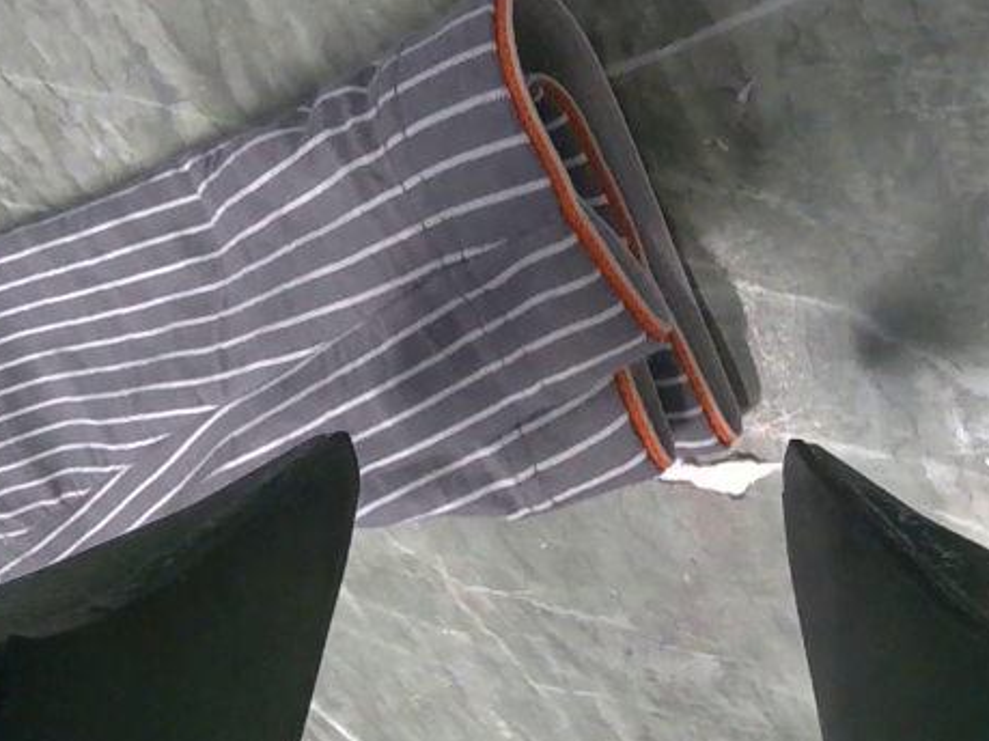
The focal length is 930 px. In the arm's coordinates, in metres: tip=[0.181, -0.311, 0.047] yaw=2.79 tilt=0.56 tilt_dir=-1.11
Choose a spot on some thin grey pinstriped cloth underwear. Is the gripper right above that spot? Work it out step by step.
Thin grey pinstriped cloth underwear: at (388, 276)
Spot straight below the gripper: (586, 435)
Error right in the image ≈ -0.031 m
Error up in the image ≈ 0.025 m
Image right, in the arm's axes = (cos(yaw), sin(yaw)) = (cos(2.79), sin(2.79)) = (-0.939, 0.344)
Image up, in the arm's axes = (-sin(yaw), cos(yaw)) = (-0.344, -0.939)
Move = error right × image right + error up × image up = -0.031 × (-0.939, 0.344) + 0.025 × (-0.344, -0.939) = (0.021, -0.034) m
Target = tip + move = (0.181, -0.311) + (0.021, -0.034) = (0.202, -0.345) m
Length of the move = √(0.021² + (-0.034)²) = 0.040 m
Lined up (within 0.02 m)? 0.040 ≥ 0.02, so no
